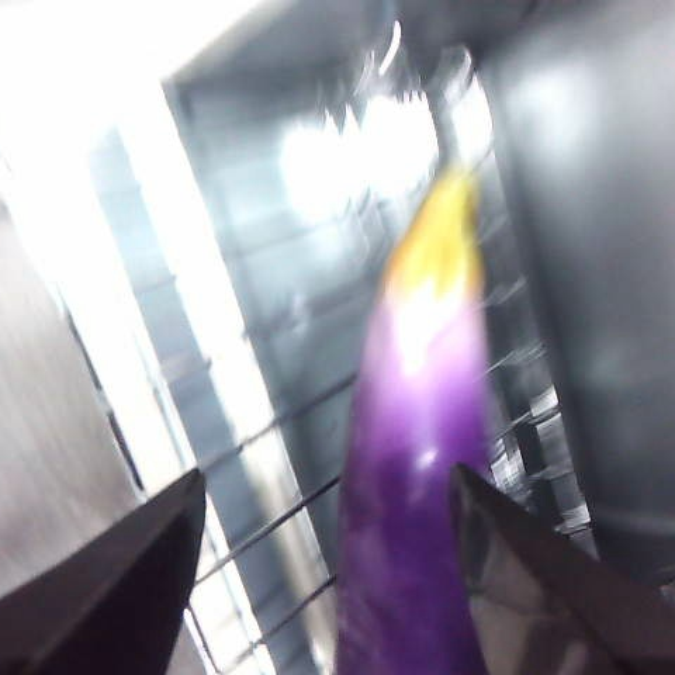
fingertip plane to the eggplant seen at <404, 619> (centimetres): 0.9
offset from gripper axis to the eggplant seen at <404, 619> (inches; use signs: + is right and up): 0.7, -1.6
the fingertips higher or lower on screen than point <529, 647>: higher
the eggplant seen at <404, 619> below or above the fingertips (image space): below
